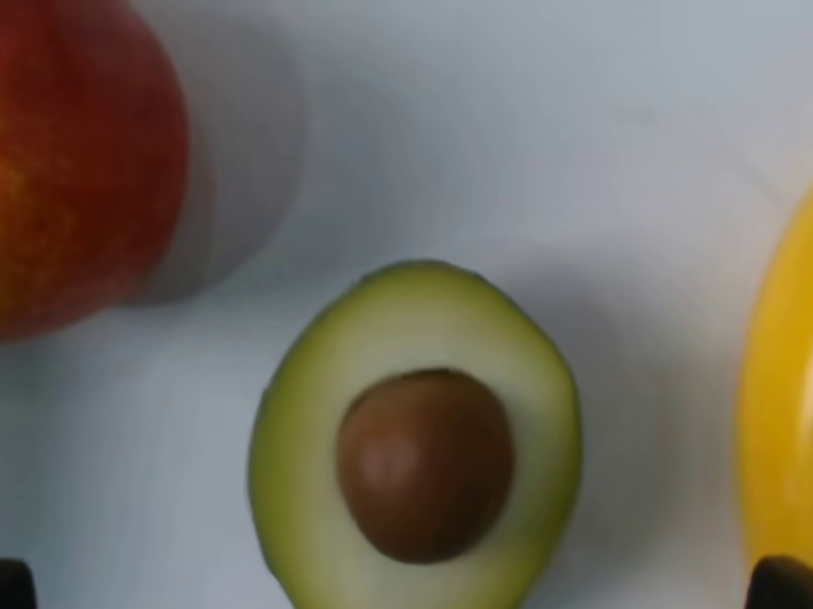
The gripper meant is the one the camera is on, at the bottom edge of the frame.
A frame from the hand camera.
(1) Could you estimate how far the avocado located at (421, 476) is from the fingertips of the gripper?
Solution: Roughly 1.7 in.
